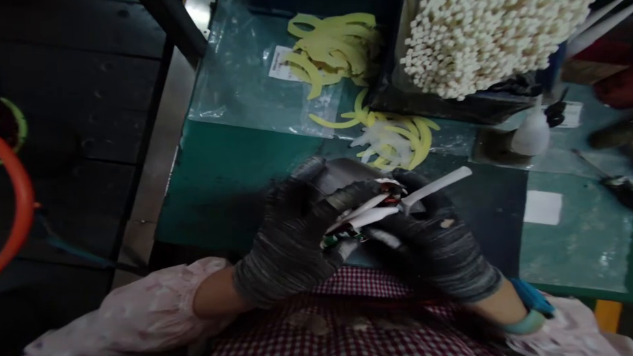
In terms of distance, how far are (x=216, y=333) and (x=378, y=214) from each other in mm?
239

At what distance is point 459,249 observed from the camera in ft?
0.579

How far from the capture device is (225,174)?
0.301 metres

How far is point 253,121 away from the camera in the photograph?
312 mm

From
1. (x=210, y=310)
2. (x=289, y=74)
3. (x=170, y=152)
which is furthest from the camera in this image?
(x=289, y=74)

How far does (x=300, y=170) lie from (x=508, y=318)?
0.828ft

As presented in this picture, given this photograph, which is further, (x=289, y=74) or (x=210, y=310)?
(x=289, y=74)

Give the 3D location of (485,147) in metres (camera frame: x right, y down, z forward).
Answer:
(0.235, -0.053, 0.325)

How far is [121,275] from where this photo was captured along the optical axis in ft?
0.876

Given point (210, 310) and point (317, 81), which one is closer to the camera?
point (210, 310)

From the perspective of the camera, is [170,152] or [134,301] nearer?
[134,301]

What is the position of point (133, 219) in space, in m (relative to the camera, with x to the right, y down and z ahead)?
(-0.261, 0.079, 0.284)

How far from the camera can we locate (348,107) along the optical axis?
333mm

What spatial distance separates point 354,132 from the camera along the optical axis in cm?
32.2

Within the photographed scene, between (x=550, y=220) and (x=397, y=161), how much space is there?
251mm

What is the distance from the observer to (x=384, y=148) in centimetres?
32.0

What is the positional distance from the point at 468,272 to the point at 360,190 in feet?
0.450

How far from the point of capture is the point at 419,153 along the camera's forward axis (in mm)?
321

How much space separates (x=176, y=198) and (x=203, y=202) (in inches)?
1.46

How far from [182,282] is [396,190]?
0.793 feet

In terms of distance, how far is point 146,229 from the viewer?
0.920 ft

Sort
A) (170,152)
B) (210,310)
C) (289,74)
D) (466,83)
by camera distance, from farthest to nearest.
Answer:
(289,74) → (170,152) → (466,83) → (210,310)

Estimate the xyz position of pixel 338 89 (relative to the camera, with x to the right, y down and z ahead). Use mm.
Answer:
(30, -165, 338)
